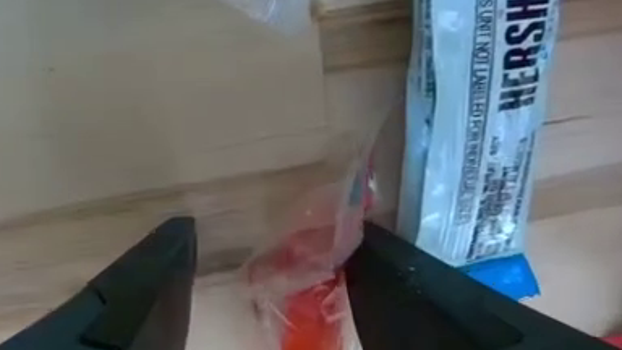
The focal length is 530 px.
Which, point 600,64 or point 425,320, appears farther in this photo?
point 600,64

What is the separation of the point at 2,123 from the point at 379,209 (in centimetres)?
7.3

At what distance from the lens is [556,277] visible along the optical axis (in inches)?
5.15

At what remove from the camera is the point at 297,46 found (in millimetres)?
92

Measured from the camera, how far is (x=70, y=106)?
0.086 metres

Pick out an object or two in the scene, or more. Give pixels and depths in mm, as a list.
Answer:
- small red candy [306,328]: 111 mm

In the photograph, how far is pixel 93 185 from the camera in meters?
0.093

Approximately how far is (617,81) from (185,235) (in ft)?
0.297

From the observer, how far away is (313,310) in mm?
110

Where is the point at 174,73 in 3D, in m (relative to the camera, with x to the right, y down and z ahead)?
(-0.024, -0.018, 0.089)

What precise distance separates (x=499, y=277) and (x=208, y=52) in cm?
7.3

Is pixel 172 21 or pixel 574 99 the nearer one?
pixel 172 21

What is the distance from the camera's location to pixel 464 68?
0.298 ft

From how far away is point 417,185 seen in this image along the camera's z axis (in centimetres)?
10.1

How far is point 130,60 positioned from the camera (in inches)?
3.38

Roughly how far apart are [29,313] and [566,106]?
4.56 inches

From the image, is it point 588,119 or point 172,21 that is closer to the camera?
point 172,21

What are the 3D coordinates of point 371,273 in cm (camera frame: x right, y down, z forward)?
(1.0, 1.6, 9.2)
